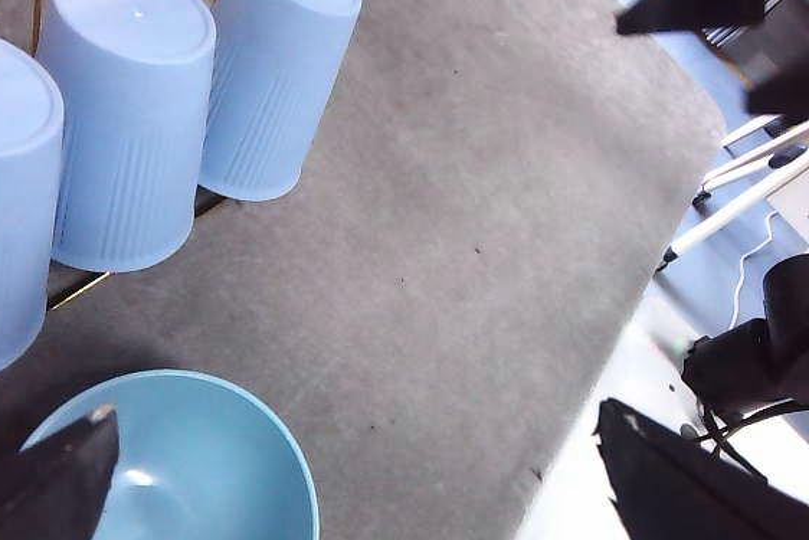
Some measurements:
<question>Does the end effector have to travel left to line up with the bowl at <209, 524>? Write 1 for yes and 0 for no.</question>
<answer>1</answer>
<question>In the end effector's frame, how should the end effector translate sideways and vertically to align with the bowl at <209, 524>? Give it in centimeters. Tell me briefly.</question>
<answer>Go 6.8cm to the left and 14.2cm down.</answer>
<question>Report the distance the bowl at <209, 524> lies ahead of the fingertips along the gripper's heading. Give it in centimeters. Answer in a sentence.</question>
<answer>Moving straight along its axis, the tool tip reaches the level of the bowl at <209, 524> after 13.1cm.</answer>
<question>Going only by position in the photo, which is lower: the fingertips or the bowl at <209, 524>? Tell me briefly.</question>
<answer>The bowl at <209, 524> is lower in the photo.</answer>
